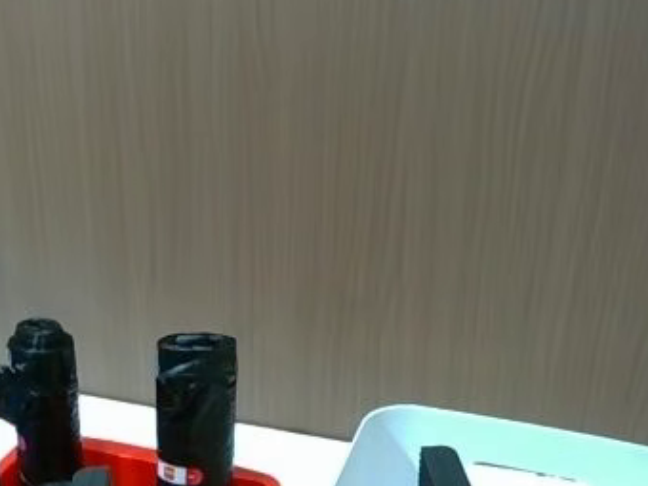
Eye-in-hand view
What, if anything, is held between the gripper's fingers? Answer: Nothing that can be seen
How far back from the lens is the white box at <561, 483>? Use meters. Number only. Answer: 0.455
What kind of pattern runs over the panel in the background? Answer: Vertical wood grain
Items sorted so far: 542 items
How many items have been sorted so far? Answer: So far, 542 items have been sorted.
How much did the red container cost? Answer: Can't tell from the photo
